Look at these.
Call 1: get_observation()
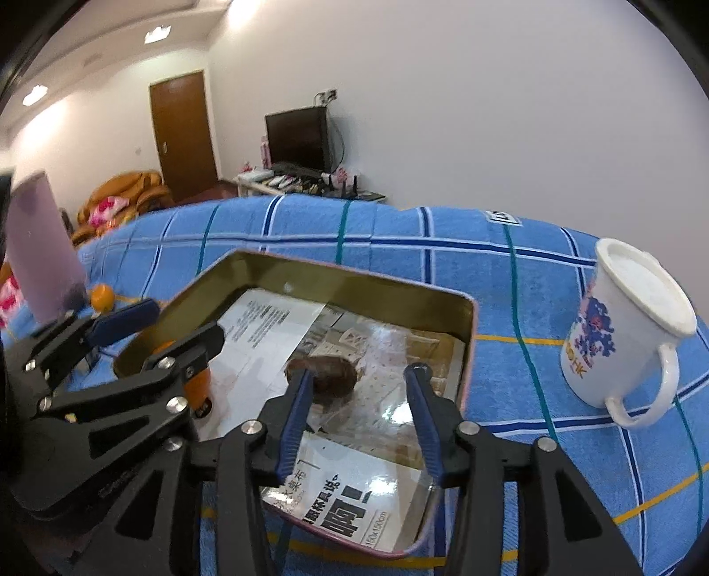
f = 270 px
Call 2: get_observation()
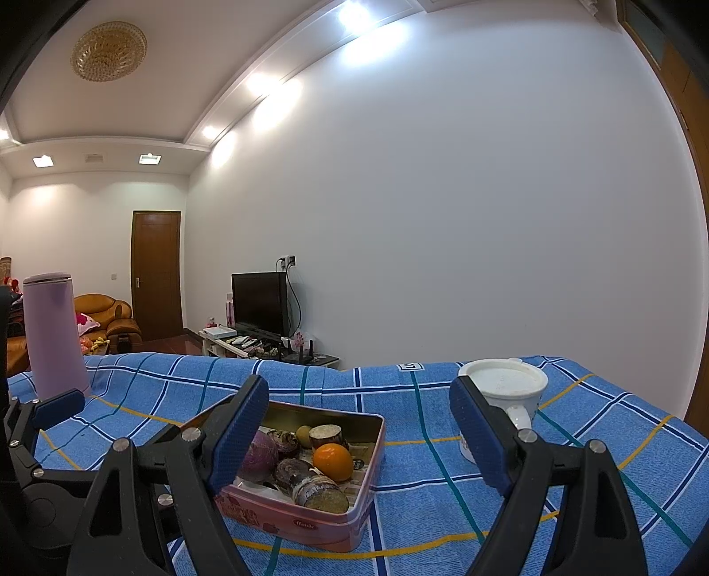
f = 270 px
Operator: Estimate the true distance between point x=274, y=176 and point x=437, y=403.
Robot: 88.8 inches.
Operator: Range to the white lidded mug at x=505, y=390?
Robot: 8.6 inches.
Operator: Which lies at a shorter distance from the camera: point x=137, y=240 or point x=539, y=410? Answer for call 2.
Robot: Point x=539, y=410.
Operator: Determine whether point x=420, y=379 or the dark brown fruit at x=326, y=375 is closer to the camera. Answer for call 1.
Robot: Point x=420, y=379.
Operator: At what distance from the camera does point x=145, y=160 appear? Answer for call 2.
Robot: 108.2 inches.
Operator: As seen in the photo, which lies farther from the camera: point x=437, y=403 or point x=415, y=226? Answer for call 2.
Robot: Point x=415, y=226.
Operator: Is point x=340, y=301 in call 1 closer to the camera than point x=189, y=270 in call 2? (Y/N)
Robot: Y.
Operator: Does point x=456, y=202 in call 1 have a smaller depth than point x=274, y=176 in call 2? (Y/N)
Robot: Y.
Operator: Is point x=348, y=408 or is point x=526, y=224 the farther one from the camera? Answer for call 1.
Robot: Point x=526, y=224.
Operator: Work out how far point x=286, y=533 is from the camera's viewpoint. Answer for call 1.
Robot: 3.8 inches.
